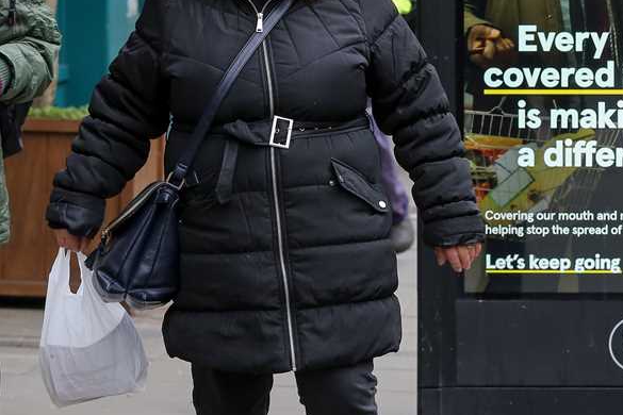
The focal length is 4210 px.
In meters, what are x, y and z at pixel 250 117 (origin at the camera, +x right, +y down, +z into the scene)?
(-0.13, -0.19, 8.75)

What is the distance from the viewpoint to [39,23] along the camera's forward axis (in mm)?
9952

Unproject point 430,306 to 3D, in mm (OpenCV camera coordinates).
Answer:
(332, 277, 11716)

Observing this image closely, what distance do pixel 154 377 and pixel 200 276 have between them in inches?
226

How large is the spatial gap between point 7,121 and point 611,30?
82.4 inches

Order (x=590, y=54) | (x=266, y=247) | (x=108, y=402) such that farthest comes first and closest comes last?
(x=108, y=402) → (x=590, y=54) → (x=266, y=247)

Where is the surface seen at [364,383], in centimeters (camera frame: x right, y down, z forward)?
(11, 38, 906)

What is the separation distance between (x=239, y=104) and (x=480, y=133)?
298 centimetres

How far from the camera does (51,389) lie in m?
9.24

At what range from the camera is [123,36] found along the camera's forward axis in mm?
26978

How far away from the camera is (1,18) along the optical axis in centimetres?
993

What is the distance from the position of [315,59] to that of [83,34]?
16.8 metres

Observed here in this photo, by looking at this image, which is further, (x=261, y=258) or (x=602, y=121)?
(x=602, y=121)

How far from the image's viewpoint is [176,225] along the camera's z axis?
29.3ft

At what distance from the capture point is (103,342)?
9254 mm

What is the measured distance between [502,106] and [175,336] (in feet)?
9.38

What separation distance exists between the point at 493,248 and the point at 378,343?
8.96 feet

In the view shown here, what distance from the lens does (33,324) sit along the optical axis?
1657 centimetres

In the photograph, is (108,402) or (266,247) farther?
(108,402)

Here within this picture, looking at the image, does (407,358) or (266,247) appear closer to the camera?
(266,247)

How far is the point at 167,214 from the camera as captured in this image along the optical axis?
29.1 ft

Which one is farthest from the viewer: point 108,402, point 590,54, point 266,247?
point 108,402

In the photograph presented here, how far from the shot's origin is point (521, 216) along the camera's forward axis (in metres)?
11.7
